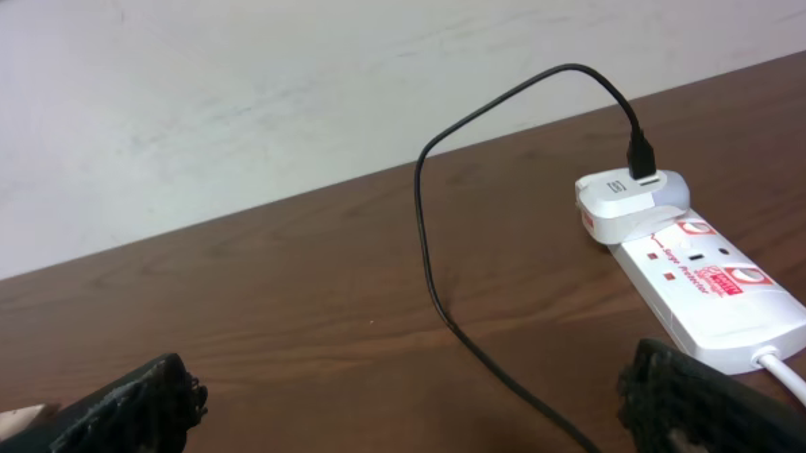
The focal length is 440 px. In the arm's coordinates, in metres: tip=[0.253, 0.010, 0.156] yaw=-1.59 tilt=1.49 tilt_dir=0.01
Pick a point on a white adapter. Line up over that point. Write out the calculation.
White adapter: at (628, 208)
Going straight down, the gripper lands: below the image
Offset right in the image ≈ 0.131 m
Offset up in the image ≈ 0.204 m
Image right, in the arm's axes = (cos(yaw), sin(yaw)) = (cos(-1.59), sin(-1.59)) = (-0.019, -1.000)
Image up, in the arm's axes = (-sin(yaw), cos(yaw)) = (1.000, -0.019)
Move = offset right × image right + offset up × image up = 0.131 × (-0.019, -1.000) + 0.204 × (1.000, -0.019) = (0.202, -0.135) m
Goal = tip + move = (0.253, 0.010) + (0.202, -0.135) = (0.455, -0.125) m
Distance to move = √(0.202² + (-0.135)²) = 0.243 m
Already lined up (within 0.02 m)? 0.243 ≥ 0.02, so no
